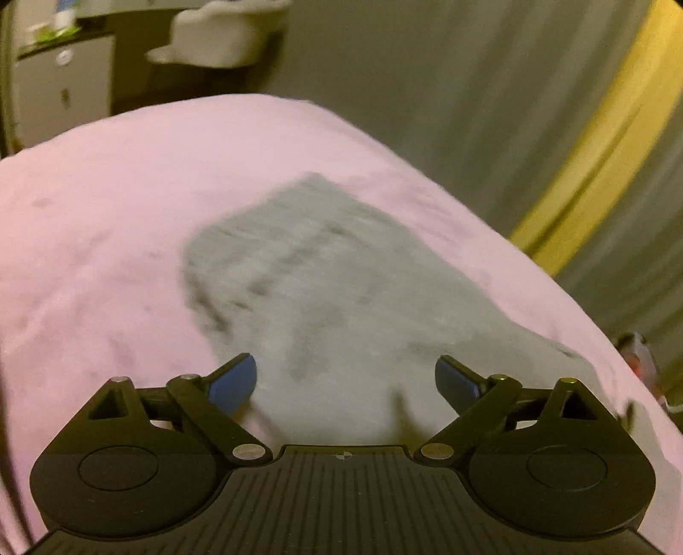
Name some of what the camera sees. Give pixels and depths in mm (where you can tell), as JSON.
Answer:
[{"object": "pink sheet", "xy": [106, 222], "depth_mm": 219}, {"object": "grey pants", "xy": [325, 290]}]

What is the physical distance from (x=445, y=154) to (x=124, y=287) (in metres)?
1.152

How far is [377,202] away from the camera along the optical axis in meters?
0.374

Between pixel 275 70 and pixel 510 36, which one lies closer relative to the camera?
pixel 510 36

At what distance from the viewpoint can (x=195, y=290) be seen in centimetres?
21.6

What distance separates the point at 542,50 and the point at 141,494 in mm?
1241

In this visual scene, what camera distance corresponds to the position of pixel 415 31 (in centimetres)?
87.0

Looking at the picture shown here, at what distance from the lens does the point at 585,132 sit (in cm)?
75.3

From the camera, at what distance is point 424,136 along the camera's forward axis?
3.587 ft

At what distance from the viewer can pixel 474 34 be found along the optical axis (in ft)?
2.538

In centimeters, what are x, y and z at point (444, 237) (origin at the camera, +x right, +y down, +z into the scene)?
(12.8, -5.9, 38.9)

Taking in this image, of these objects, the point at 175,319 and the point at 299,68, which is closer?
the point at 175,319

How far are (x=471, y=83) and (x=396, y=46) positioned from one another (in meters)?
0.313

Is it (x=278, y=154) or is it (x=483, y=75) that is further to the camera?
(x=483, y=75)

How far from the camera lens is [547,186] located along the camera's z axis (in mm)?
936

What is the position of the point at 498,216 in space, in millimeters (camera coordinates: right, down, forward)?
(589, -259, 1103)

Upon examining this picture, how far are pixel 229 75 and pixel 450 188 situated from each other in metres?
1.193

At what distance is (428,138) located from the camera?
108.9cm
